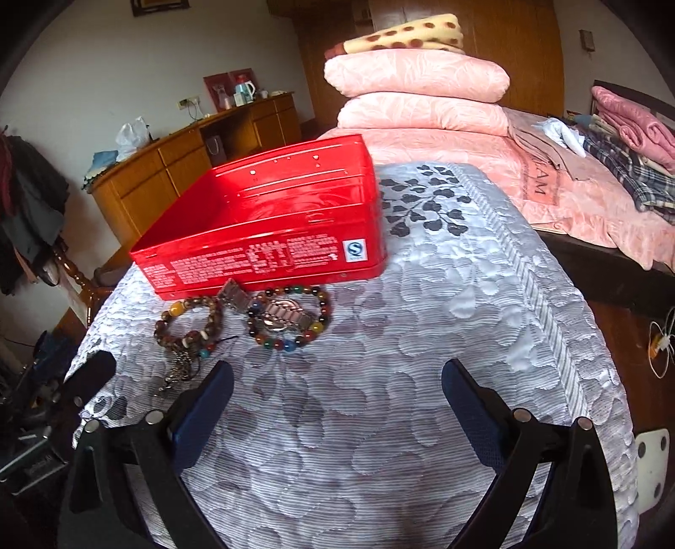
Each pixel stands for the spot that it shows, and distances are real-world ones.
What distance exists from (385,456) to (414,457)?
0.015 m

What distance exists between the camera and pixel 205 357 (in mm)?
176

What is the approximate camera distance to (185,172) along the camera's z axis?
139.6cm

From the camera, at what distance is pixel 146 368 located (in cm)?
17.7

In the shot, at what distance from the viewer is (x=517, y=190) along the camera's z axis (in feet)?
1.839

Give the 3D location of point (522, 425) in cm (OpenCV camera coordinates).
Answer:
(5.6, 4.2, 5.6)

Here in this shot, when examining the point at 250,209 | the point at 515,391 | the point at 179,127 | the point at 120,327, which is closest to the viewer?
the point at 515,391

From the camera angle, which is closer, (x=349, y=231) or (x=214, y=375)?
(x=214, y=375)

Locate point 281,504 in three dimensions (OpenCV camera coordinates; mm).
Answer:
(-30, 114, 99)

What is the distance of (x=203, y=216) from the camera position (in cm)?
32.8

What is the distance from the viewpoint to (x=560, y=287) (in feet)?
0.522

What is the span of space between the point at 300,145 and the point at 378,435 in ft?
1.176

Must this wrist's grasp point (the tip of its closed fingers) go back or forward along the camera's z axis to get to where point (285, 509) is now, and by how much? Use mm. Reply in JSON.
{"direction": "back", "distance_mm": 32}

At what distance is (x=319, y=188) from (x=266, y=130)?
222.2 centimetres

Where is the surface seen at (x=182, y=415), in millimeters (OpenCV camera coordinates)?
(-51, 41, 66)

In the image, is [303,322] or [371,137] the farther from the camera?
[371,137]

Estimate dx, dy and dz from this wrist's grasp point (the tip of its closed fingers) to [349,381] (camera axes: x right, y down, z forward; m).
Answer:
(0.006, 0.019, 0.019)

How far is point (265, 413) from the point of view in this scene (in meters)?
0.141

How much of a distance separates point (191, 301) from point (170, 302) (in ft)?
0.147

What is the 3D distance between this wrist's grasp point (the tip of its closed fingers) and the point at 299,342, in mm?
50

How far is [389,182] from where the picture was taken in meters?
0.332

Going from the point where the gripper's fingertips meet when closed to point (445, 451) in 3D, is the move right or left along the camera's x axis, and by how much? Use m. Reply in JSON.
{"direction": "right", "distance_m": 0.055}

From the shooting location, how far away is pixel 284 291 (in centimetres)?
20.7

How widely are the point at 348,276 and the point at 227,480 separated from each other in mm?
170

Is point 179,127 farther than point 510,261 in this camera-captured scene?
Yes

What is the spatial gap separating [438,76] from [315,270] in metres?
0.826

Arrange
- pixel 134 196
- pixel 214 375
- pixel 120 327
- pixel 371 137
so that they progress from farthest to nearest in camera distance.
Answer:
pixel 134 196
pixel 371 137
pixel 120 327
pixel 214 375
